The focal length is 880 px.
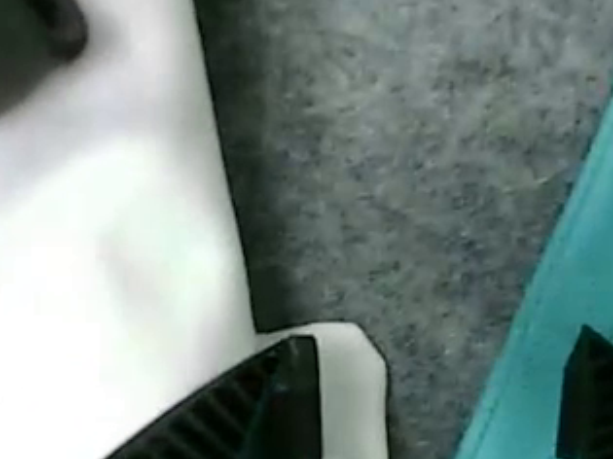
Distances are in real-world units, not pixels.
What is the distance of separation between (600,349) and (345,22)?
5.6cm

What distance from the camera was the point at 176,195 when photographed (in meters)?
0.103

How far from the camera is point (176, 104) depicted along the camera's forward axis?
9.9 centimetres

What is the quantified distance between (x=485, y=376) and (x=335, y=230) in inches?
1.36

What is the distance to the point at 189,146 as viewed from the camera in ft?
0.332

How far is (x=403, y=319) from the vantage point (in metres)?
0.138

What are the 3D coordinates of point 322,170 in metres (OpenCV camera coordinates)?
(0.002, -0.009, 0.131)

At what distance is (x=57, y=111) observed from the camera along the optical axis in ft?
0.327

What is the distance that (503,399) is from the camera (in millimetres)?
137

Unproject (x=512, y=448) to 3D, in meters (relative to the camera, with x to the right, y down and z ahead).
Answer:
(0.033, 0.035, 0.139)

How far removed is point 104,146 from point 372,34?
1.72 inches

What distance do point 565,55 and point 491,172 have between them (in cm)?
2.0

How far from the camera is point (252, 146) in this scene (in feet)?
0.427

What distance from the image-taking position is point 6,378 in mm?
110

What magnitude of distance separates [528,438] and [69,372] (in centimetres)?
7.2

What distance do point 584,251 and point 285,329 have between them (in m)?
0.047

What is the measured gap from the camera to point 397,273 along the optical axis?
0.136m

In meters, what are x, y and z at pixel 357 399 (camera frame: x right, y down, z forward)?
(0.007, 0.025, 0.129)
